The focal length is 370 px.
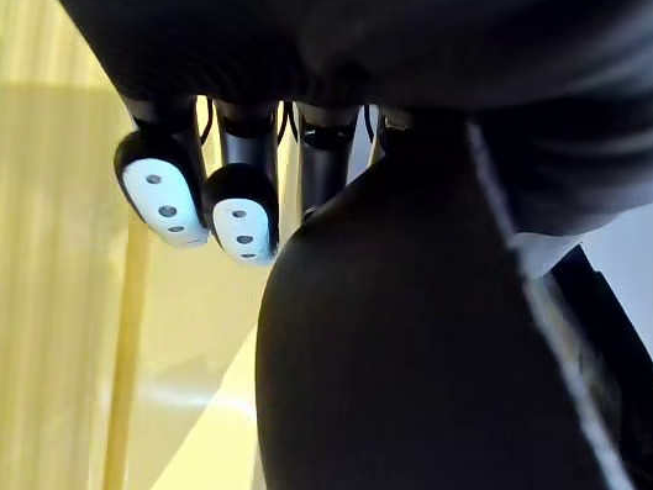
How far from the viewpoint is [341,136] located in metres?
0.108

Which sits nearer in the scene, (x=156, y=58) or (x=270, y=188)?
(x=156, y=58)

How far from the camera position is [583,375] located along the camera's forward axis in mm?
86

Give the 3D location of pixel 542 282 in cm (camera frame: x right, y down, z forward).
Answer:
(5.6, 1.0, 9.5)

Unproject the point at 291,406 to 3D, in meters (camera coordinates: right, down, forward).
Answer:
(-0.007, 0.034, 0.076)

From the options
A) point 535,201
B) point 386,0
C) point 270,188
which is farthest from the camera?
point 270,188

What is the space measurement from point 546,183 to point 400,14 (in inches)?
1.46

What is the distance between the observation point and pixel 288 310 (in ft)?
0.272

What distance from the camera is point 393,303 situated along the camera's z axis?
0.062 metres

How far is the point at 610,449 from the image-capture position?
0.041 m

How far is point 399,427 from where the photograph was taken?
0.191 feet

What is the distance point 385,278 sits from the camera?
0.209 ft

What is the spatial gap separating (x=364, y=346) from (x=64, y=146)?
0.115 meters

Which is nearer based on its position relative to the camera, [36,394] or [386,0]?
[386,0]

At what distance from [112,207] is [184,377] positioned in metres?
0.079

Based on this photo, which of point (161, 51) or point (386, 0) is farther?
point (161, 51)

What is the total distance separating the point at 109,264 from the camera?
120mm

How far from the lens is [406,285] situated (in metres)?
0.061

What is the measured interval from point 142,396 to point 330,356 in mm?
102

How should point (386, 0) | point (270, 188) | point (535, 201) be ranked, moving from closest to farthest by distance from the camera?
point (386, 0) → point (535, 201) → point (270, 188)

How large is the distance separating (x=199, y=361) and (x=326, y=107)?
130mm

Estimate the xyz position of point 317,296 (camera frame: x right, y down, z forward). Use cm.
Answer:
(-0.2, 1.1, 7.6)

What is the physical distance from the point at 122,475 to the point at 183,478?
0.039 meters
